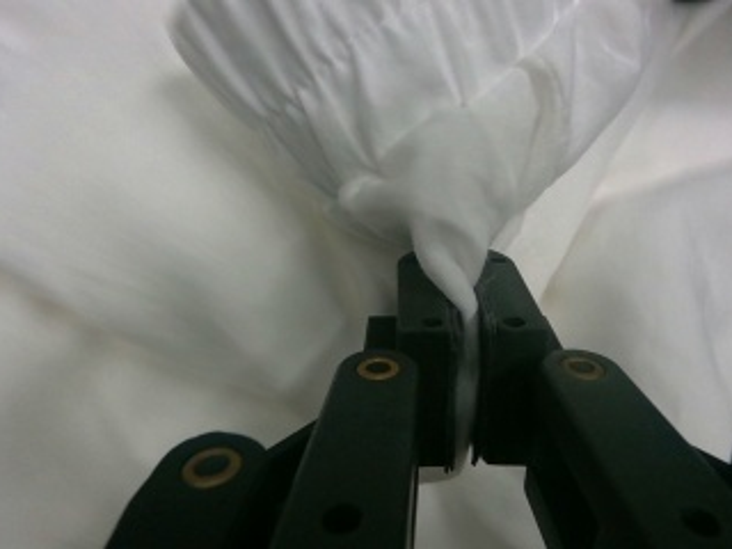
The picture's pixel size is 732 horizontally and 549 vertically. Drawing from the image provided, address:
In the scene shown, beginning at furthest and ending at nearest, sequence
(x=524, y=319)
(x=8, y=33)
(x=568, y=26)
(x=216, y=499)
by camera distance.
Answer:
1. (x=8, y=33)
2. (x=568, y=26)
3. (x=524, y=319)
4. (x=216, y=499)

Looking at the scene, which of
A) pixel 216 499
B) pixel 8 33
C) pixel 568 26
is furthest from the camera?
pixel 8 33

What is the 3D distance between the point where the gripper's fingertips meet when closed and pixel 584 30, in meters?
0.08

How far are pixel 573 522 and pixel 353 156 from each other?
0.263 ft

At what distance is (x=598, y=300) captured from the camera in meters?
0.15

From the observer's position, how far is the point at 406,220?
98mm

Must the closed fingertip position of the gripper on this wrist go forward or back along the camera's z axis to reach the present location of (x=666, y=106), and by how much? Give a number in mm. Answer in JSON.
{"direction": "forward", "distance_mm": 74}

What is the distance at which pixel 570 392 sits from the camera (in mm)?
64

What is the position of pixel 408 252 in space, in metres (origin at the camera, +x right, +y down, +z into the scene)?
(0.009, -0.005, 0.107)

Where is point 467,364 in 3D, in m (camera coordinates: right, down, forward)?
(0.017, 0.015, 0.083)

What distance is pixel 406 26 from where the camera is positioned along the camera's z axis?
102mm

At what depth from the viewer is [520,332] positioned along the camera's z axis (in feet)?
0.24

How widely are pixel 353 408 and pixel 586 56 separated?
10.4cm

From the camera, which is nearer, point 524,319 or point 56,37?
point 524,319

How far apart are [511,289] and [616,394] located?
0.094 feet

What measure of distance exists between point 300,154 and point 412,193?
0.109 ft

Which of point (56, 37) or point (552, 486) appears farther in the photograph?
point (56, 37)

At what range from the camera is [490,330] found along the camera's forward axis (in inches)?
3.00

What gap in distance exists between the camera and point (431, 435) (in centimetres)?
7.8

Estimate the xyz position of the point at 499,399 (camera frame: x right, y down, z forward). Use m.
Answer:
(0.021, 0.019, 0.076)

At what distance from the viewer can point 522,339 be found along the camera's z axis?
7.4 cm

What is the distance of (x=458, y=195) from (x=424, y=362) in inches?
1.42

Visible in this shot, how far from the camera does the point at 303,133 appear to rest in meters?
0.11

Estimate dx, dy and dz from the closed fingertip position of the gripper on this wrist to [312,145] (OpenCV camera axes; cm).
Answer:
(-3.1, -3.7, 0.1)

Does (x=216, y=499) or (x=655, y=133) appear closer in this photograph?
(x=216, y=499)

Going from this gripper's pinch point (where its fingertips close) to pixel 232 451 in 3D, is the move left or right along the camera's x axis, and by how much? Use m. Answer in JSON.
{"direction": "left", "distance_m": 0.035}

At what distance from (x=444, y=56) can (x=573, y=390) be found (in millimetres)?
74
